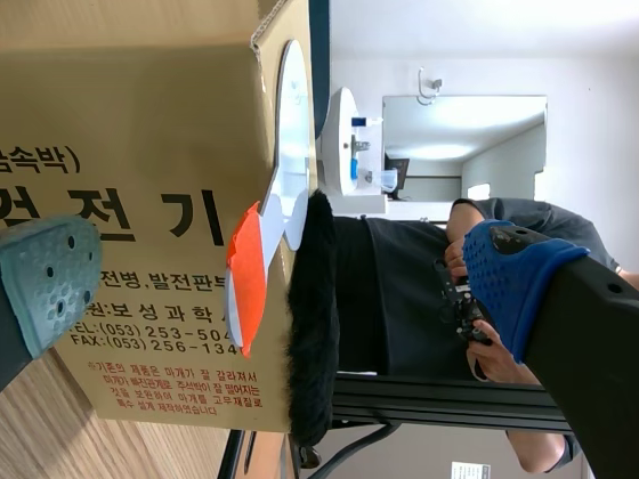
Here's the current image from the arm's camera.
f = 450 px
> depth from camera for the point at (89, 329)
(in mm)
172
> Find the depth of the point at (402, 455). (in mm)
2493
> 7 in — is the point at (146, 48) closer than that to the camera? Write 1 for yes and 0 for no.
1
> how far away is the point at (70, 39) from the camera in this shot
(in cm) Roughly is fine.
11
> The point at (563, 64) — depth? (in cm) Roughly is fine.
240
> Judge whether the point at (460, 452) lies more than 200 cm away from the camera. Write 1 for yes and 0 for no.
1
